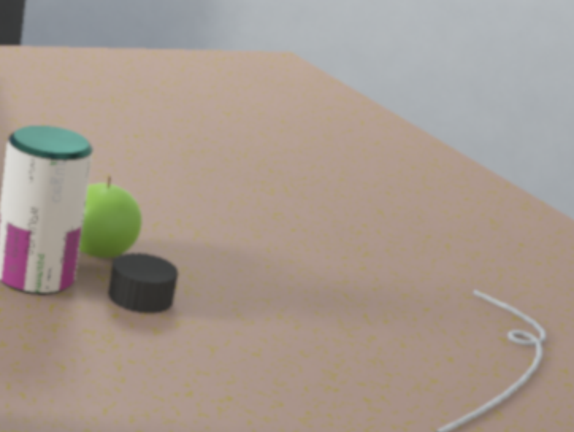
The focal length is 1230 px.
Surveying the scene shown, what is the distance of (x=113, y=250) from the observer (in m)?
1.032

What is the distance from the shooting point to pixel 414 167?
1.445 metres

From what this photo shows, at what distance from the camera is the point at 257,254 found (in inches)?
44.35

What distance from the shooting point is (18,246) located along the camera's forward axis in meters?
0.949

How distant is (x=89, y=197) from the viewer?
102.7 cm

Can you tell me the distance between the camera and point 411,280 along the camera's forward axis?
3.750 ft

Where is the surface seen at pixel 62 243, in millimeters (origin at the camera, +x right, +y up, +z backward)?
(-176, -22, -955)

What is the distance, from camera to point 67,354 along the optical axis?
892mm

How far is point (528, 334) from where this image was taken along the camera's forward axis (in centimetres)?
107.6

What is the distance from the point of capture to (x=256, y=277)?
3.549ft
